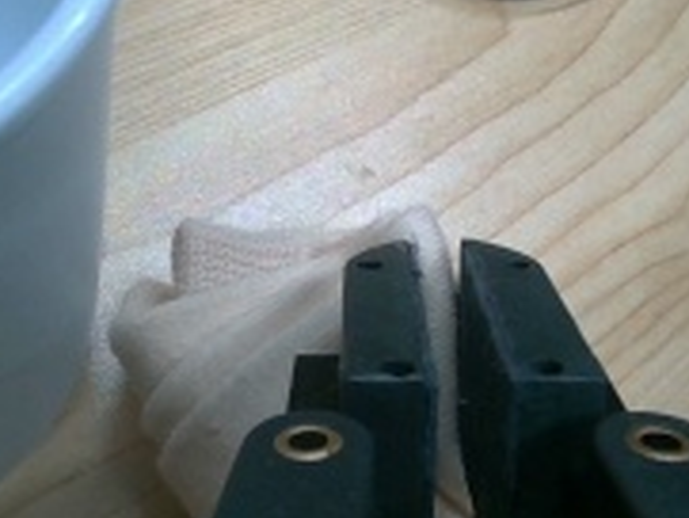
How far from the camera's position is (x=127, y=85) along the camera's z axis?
0.149 meters

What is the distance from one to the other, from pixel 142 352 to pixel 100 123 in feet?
0.131

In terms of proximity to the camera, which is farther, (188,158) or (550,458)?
(188,158)

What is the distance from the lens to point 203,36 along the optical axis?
6.28 inches

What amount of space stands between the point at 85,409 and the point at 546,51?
0.409 feet

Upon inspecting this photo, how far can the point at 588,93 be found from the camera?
179 mm

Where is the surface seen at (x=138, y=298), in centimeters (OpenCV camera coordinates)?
(-2.7, 0.5, 11.1)

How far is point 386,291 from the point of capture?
91 millimetres

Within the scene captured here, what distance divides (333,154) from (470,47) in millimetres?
45

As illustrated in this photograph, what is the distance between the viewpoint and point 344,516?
6.2 cm

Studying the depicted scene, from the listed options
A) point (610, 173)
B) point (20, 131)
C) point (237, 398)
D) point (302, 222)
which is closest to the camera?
point (20, 131)

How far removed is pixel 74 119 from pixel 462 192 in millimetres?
106

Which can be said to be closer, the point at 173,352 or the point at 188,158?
the point at 173,352

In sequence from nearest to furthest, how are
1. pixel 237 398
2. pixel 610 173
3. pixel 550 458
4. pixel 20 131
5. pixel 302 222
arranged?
pixel 20 131, pixel 550 458, pixel 237 398, pixel 302 222, pixel 610 173

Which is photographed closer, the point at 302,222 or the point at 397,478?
the point at 397,478

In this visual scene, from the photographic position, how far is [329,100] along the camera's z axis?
15.9 centimetres

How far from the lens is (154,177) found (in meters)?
0.141

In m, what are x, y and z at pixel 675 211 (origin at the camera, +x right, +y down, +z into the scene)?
(0.067, -0.010, 0.167)

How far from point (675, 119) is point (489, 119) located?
0.152 ft

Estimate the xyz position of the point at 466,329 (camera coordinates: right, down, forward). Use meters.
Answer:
(0.014, 0.008, 0.091)

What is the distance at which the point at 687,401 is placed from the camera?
0.145m

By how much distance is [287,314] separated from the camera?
10.4 centimetres

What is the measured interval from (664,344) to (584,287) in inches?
0.70
